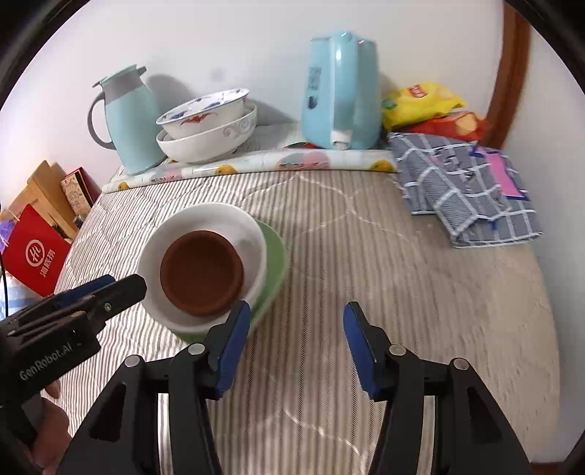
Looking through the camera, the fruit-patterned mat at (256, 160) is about 32.4 cm away.
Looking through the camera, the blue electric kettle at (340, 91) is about 22.2 cm away.
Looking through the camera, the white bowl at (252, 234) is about 18.5 cm away.
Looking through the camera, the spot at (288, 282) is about 23.6 cm away.
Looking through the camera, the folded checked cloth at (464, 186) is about 25.2 cm away.
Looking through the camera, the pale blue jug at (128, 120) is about 29.2 cm away.
